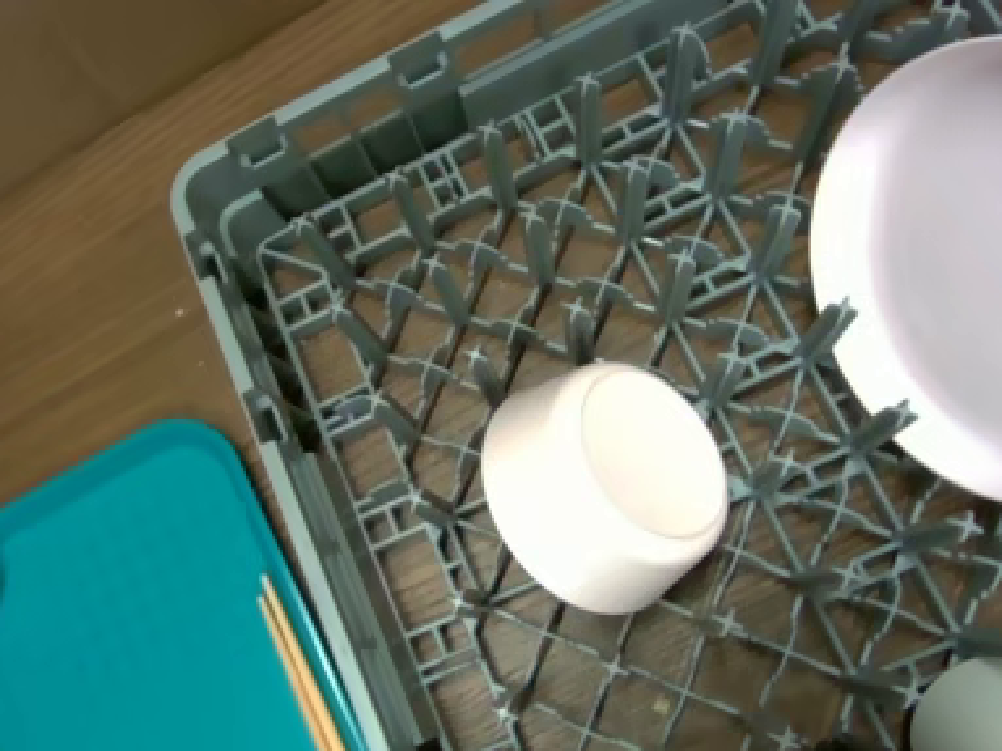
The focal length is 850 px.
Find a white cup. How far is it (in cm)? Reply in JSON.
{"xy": [603, 456], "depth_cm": 35.9}
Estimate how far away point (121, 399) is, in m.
0.559
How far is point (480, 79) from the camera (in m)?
0.468
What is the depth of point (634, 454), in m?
0.369
